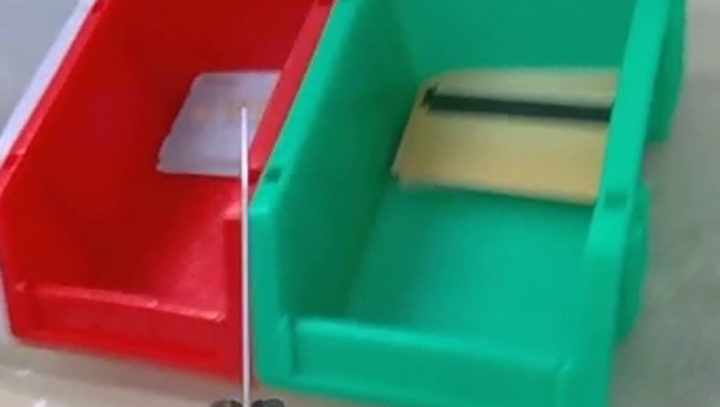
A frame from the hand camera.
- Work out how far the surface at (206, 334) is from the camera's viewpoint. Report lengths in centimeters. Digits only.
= 33
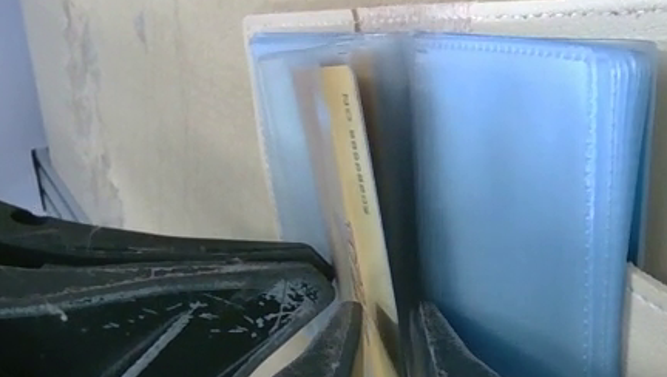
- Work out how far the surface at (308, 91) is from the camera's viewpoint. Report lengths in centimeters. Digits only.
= 17
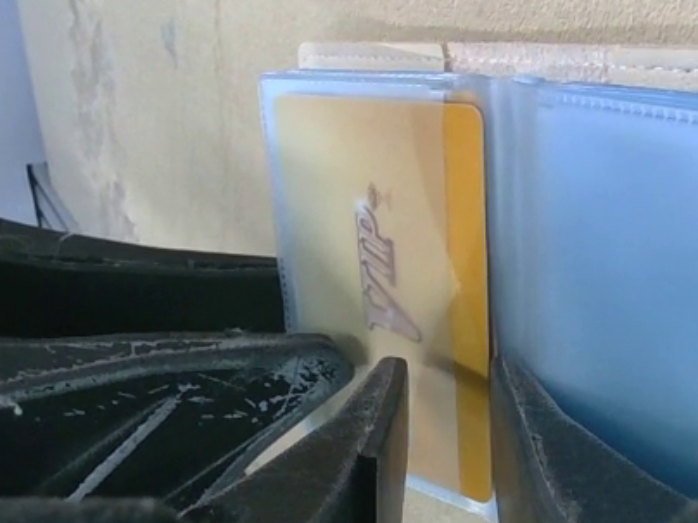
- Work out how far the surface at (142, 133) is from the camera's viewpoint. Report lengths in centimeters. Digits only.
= 36
